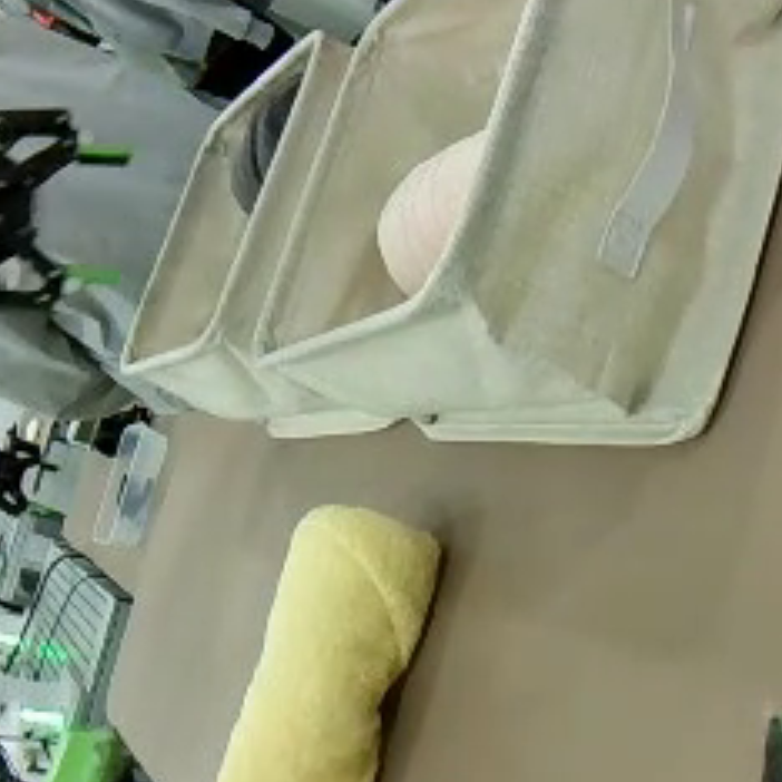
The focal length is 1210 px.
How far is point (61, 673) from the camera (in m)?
2.326
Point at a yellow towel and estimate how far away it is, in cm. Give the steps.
Pixel: (359, 573)
Endpoints: (249, 694), (380, 733)
Span in pixels = sqrt((380 - 249)**2 + (733 - 694)**2) = 137 px
True span ~ 7.1 cm
Depth = focal length * true span / span in pixels = 1210 * 7.1 / 137 = 62.7 cm
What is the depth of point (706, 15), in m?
0.480
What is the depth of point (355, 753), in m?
0.607
